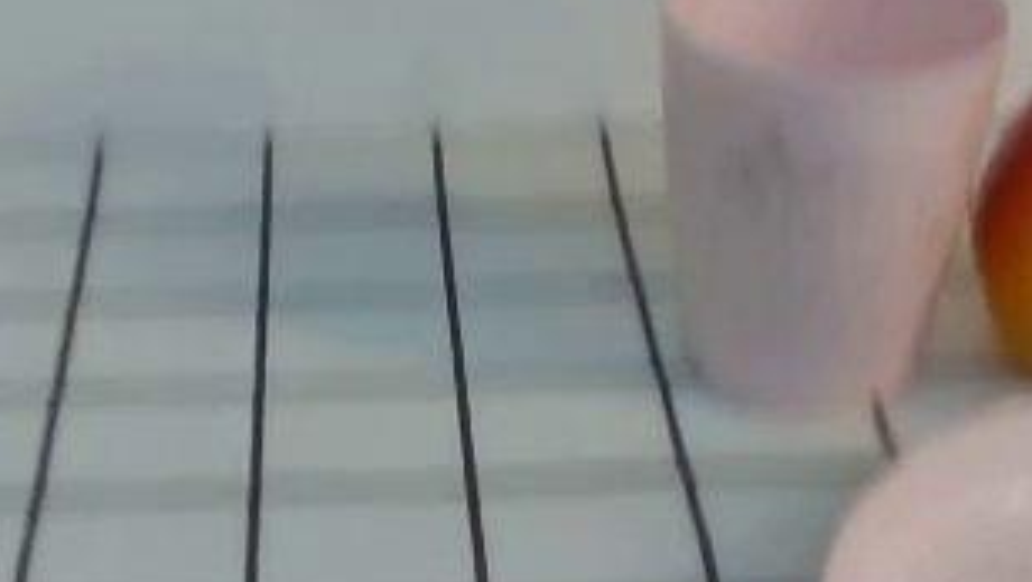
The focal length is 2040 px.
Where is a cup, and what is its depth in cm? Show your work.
Pixel: (825, 237)
Opposite edges: (667, 178), (973, 178)
Span in pixels = 973 - 667 = 306 px
Actual span ≈ 6.8 cm
Depth = focal length × actual span / span in pixels = 2040 × 6.8 / 306 = 45.3 cm
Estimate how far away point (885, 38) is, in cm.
49.9
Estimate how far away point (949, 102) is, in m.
0.442
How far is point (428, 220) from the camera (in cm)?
55.0
